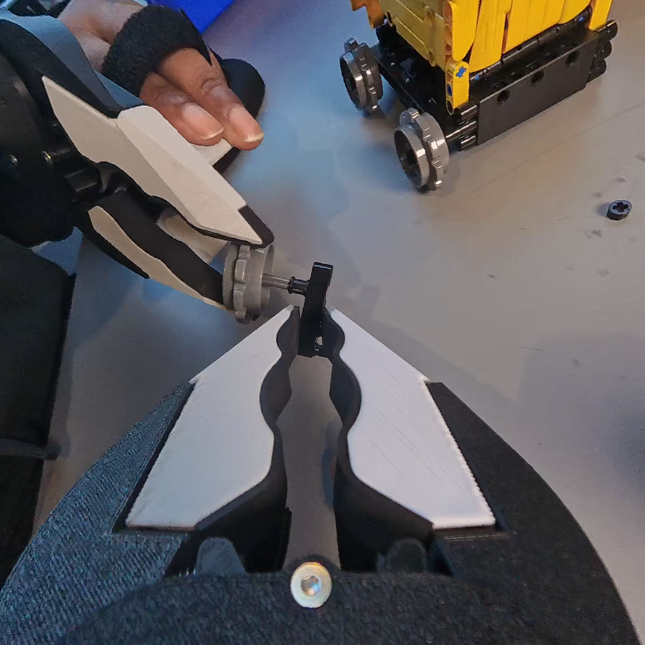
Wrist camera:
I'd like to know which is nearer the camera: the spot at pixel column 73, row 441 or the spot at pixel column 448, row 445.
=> the spot at pixel column 448, row 445
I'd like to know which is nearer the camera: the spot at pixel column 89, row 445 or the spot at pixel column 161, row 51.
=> the spot at pixel column 161, row 51
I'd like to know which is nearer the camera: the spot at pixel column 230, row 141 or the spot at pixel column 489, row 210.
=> the spot at pixel column 230, row 141
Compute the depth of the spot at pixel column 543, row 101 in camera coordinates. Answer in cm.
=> about 19.1 centimetres
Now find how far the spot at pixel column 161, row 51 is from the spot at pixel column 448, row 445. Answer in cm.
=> about 17.3 centimetres
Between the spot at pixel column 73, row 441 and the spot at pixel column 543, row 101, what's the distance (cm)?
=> about 34.1 centimetres
